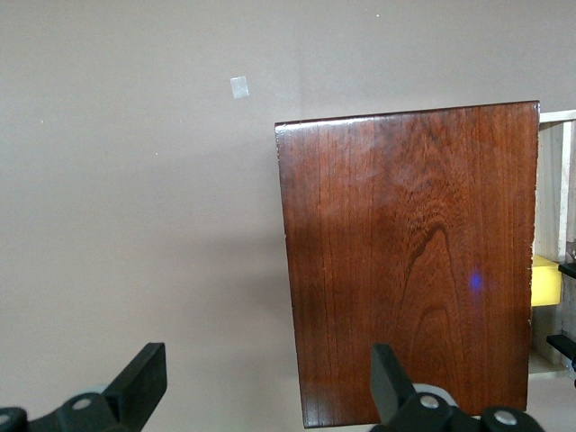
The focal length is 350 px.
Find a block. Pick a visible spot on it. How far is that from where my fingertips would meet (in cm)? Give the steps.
Where the fingertips would meet: pixel (268, 351), depth ≈ 16.4 cm
Block: pixel (544, 281), depth ≈ 40.6 cm
Forward = object depth - fingertip depth = 40.6 - 16.4 = 24.2 cm
Right of the fingertips ≈ 30.8 cm
Down from the fingertips ≈ 1.0 cm
Total distance = √(forward² + right² + down²) = √(24.2² + 30.8² + 1.0²) = 39.2 cm
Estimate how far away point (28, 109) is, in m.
0.535
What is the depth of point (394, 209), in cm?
35.2
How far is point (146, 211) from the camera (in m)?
0.563
